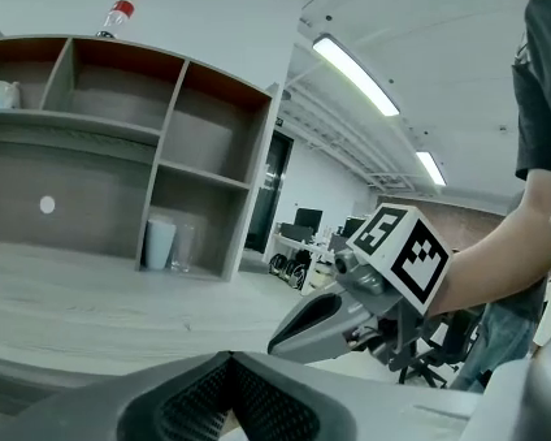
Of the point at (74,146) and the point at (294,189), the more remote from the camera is the point at (294,189).
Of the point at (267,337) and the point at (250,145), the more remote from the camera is the point at (250,145).
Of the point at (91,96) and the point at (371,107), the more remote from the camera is the point at (371,107).
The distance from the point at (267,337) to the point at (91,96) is 0.757 metres.
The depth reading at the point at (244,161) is 0.612 metres.
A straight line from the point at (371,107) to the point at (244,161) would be 3.025 metres long.
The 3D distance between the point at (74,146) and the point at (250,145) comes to 0.514 metres.
